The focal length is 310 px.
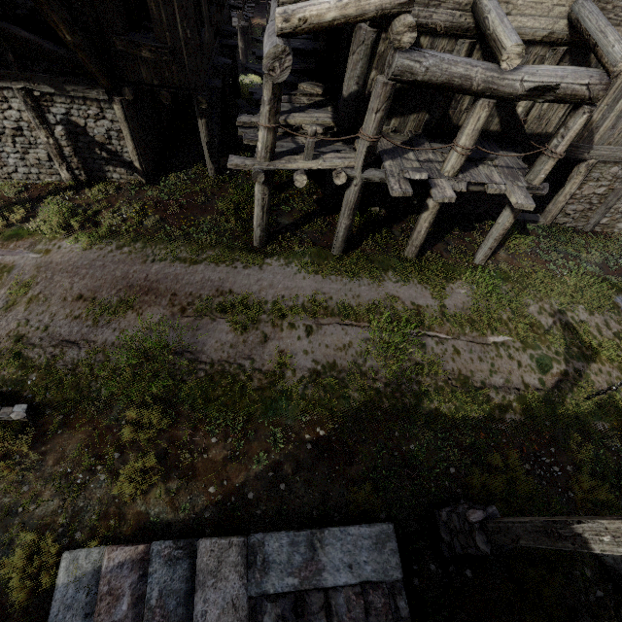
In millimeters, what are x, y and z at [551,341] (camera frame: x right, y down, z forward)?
(6526, 831, 8438)

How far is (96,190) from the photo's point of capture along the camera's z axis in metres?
10.2

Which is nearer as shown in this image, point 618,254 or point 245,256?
point 245,256

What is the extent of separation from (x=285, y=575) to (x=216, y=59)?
45.5 feet

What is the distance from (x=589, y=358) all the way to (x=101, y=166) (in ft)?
51.7

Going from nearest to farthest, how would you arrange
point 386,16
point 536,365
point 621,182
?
point 386,16 < point 536,365 < point 621,182

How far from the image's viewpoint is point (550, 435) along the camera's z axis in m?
7.12

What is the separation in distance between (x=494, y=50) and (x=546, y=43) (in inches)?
109

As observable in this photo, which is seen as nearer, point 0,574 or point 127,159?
point 0,574

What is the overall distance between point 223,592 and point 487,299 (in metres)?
8.71

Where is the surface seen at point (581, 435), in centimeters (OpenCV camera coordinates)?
(621, 287, 714)

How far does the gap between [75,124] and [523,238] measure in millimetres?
14567

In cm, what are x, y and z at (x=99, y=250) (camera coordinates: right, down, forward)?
(-594, -171, 874)

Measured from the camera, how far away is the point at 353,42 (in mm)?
8094

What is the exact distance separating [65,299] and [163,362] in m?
3.45

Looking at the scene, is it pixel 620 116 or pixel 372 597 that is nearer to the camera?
pixel 372 597

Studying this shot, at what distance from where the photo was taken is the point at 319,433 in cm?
661

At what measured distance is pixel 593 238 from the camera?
38.3ft

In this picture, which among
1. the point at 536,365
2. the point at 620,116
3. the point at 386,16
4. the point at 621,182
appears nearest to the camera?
the point at 386,16

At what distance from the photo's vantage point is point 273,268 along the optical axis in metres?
8.77

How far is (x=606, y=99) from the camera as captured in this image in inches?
340

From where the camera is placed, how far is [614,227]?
39.1 feet

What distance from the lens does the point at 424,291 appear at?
891 cm
